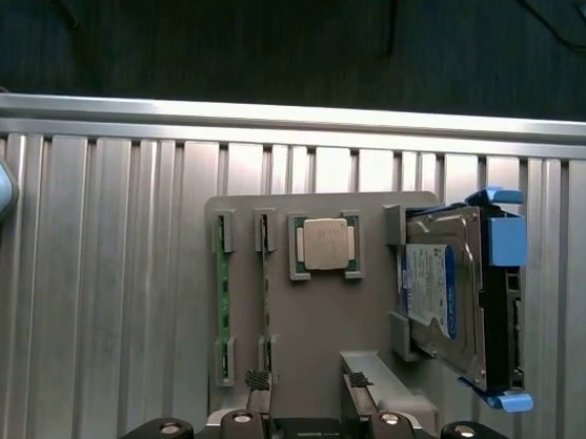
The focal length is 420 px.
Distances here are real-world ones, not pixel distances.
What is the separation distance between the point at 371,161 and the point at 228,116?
0.450ft

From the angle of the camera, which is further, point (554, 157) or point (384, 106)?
point (384, 106)

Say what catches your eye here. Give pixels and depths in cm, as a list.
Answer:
- outer ram stick [224, 297]: 35.0 cm
- inner ram stick [265, 297]: 35.3 cm

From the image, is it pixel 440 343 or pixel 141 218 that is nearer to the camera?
pixel 440 343

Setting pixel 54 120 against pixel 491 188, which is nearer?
pixel 491 188

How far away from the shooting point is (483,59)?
4.201ft

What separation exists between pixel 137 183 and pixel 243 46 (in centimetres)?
98.4

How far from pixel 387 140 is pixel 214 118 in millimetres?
161

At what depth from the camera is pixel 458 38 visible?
50.42 inches

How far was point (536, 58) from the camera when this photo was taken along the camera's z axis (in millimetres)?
1294

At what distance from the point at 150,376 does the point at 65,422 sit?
86mm

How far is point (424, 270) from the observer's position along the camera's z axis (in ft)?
0.98

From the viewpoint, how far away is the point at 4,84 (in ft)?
3.87

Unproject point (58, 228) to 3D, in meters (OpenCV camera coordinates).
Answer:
(-0.211, 0.008, 0.367)

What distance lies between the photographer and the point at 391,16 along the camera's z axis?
121.3 centimetres

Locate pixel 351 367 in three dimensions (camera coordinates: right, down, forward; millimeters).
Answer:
(47, 117, 325)

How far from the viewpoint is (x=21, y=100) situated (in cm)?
37.0

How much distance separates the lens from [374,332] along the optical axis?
1.200 feet
